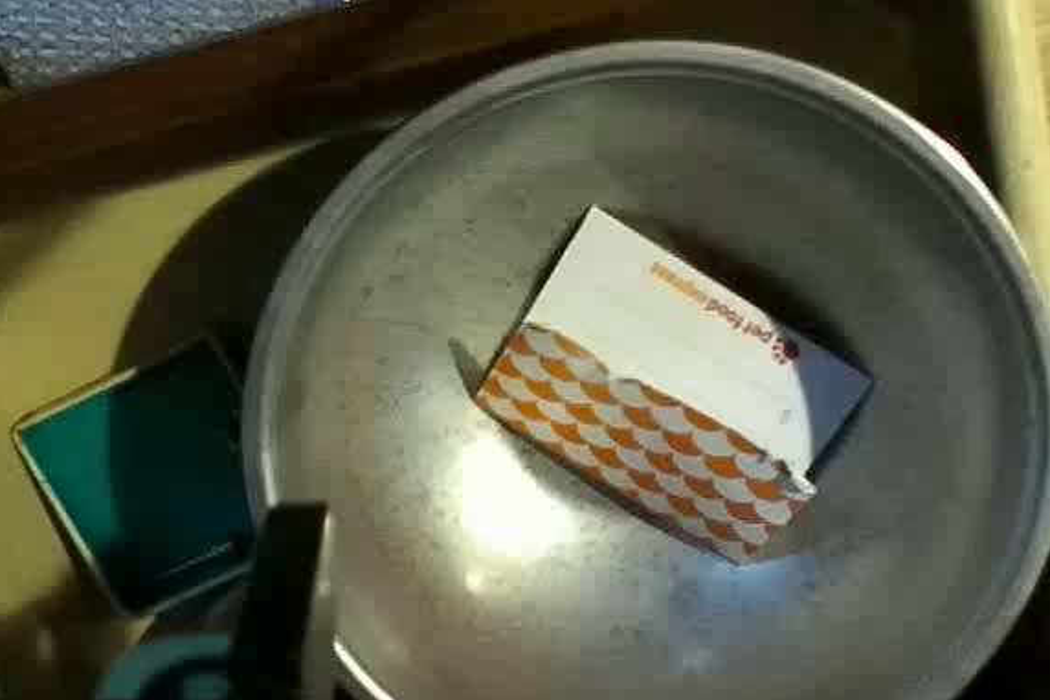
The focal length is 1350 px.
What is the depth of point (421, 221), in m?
0.356
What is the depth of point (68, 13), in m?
1.154
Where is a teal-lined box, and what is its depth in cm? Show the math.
Pixel: (142, 478)
Edge pixels: (112, 380), (205, 592)
Size in the image = √((205 − 112)² + (592 − 380)²) = 232 px
Real size ≈ 7.2 cm
Depth = focal length × real size / size in the image = 1350 × 7.2 / 232 = 41.9 cm
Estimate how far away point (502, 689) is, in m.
0.372
